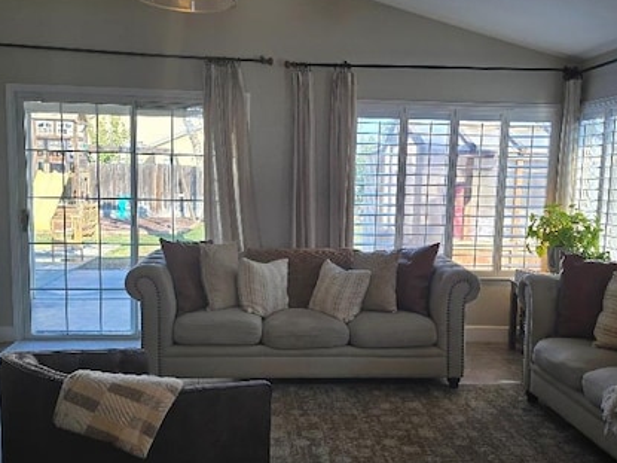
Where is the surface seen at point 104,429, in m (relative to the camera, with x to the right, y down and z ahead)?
(-0.66, 0.64, 2.02)

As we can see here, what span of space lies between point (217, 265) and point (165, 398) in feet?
7.83

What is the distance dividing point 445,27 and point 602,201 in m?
1.92

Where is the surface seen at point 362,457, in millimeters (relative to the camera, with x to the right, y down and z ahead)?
(275, 1163, 3193)

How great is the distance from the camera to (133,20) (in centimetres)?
504

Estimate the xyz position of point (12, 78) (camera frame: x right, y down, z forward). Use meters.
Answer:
(-2.35, -1.21, 4.97)

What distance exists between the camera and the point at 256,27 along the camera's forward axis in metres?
5.14

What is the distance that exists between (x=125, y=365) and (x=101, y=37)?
329 cm

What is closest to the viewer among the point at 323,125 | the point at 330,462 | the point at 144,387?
the point at 144,387

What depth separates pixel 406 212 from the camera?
5.43 metres

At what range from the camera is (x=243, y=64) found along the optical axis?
5.13 m

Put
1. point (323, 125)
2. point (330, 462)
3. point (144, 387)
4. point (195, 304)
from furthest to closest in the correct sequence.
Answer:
1. point (323, 125)
2. point (195, 304)
3. point (330, 462)
4. point (144, 387)

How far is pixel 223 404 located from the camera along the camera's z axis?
85.3 inches

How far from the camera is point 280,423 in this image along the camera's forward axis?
361 centimetres

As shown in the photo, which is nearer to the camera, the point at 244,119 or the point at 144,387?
the point at 144,387

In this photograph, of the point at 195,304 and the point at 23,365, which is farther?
the point at 195,304

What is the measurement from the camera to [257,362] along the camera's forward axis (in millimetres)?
4196

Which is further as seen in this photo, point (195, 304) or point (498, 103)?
point (498, 103)

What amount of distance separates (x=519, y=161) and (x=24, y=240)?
4244 mm

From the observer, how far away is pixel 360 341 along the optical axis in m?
4.23

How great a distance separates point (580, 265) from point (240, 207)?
260 centimetres

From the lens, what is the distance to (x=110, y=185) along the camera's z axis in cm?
519

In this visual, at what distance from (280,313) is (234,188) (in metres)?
1.24
